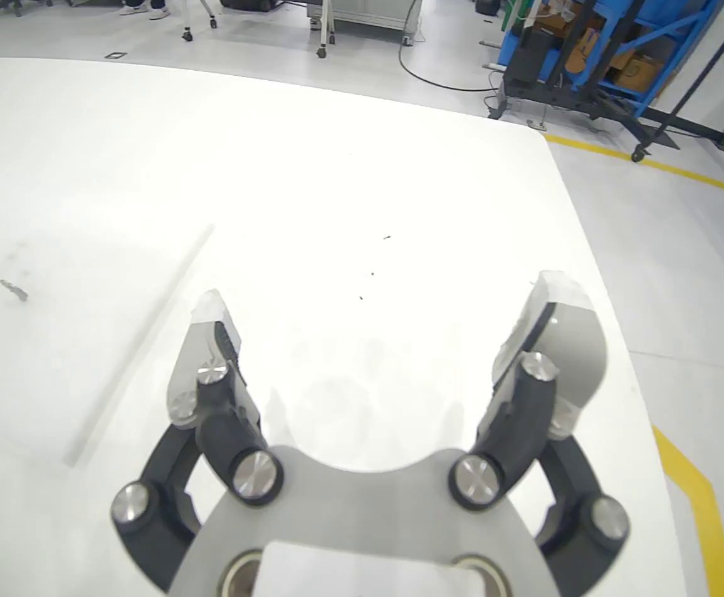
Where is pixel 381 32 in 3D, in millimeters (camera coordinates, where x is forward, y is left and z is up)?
(2838, -221, 2749)

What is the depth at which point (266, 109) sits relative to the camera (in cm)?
40.8

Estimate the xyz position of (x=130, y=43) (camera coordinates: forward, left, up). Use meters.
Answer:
(2.137, 1.920, 2.105)

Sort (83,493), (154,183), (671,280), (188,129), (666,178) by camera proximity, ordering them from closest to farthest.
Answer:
(83,493) → (154,183) → (188,129) → (671,280) → (666,178)

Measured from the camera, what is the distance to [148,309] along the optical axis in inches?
8.89

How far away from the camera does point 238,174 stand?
0.325 meters

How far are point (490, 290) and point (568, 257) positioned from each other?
0.123 meters

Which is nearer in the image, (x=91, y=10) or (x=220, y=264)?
(x=220, y=264)

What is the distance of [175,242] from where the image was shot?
0.865ft

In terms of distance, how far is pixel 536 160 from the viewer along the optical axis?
0.434 meters

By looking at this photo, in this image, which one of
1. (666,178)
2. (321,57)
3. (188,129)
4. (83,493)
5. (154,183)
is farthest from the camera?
(321,57)

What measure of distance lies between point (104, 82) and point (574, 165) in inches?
92.49

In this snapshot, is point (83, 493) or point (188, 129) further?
point (188, 129)

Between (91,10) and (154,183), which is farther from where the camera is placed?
(91,10)

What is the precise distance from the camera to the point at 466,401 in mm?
228

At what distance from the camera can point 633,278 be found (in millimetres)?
1329

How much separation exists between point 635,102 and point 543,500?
10.246 feet

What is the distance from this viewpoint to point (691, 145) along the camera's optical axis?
2.403 m

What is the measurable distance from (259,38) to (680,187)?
356.9cm

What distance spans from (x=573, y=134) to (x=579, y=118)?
1.191 feet

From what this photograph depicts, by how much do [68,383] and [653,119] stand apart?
11.632 feet

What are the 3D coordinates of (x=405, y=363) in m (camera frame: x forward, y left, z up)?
(0.237, -0.036, -0.049)

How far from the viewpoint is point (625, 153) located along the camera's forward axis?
200.6cm
